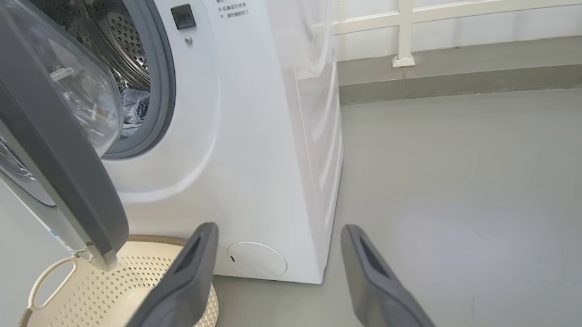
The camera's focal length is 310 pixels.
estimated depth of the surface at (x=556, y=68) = 84.3cm.
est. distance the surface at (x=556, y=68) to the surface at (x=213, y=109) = 94.2cm.
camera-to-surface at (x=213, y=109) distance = 34.8cm.
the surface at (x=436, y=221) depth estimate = 57.9cm.
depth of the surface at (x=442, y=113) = 87.2cm.
